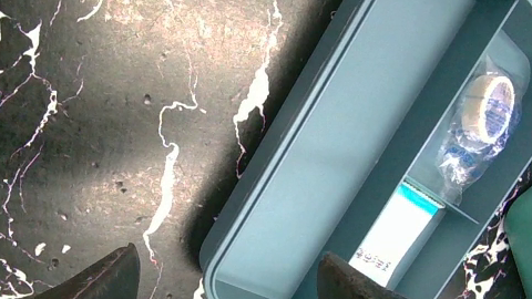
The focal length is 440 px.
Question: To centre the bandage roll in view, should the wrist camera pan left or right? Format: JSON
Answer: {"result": "right"}

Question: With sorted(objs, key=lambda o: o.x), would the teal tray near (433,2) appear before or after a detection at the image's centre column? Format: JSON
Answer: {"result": "after"}

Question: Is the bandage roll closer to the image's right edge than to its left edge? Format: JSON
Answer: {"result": "yes"}

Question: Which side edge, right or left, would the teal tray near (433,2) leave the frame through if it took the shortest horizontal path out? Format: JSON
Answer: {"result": "right"}

